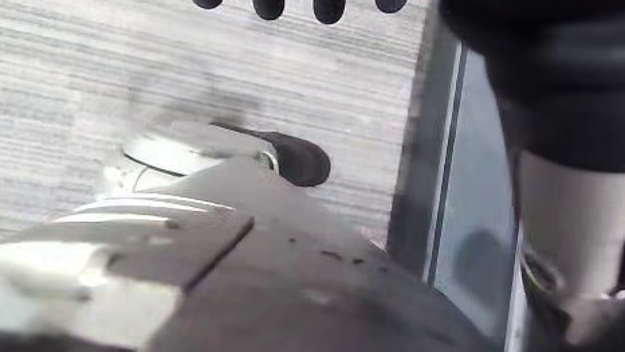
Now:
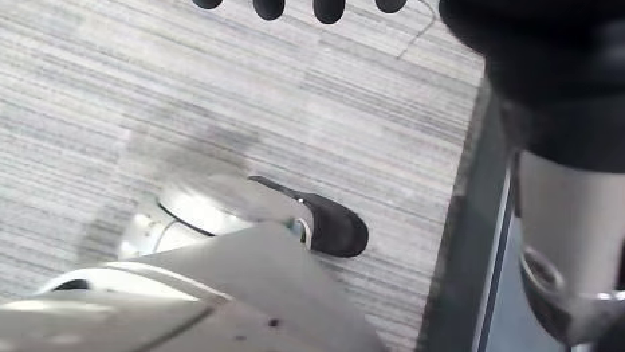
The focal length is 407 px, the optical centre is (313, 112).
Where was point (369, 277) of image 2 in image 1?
[335, 201]
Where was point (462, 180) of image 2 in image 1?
[415, 102]
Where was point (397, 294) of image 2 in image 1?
[362, 213]
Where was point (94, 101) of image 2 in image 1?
[36, 65]
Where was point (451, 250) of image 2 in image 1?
[409, 168]
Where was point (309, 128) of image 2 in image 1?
[262, 68]
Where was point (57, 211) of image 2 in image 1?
[20, 178]
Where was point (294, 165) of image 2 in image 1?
[251, 107]
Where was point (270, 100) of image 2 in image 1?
[218, 44]
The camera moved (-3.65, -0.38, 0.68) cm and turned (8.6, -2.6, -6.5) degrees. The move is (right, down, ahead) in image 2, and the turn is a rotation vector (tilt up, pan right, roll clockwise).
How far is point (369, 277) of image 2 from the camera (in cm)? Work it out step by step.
In image 1: (335, 201)
Lens distortion: small
With the camera's turn undone = (335, 201) rotated by (-8.6, 2.6, 6.5) degrees = (341, 271)
Parallax in x = 341 - 369 = -28 px
Pixels from centre = 341 - 313 = 28 px
Depth = (focal length * move right - pixels from centre * move ahead) / parallax = (407 * (-3.65) - 28 * 0.68) / (-28) = (-1485.55 - 19.04) / (-28) = -1504.59 / (-28) = 53.7 cm
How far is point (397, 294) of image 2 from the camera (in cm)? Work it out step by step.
In image 1: (362, 213)
Lens distortion: small
With the camera's turn undone = (362, 213) rotated by (-8.6, 2.6, 6.5) degrees = (368, 288)
Parallax in x = 368 - 397 = -29 px
Pixels from centre = 368 - 313 = 55 px
Depth = (focal length * move right - pixels from centre * move ahead) / parallax = (407 * (-3.65) - 55 * 0.68) / (-29) = (-1485.55 - 37.4) / (-29) = -1522.95 / (-29) = 52.5 cm
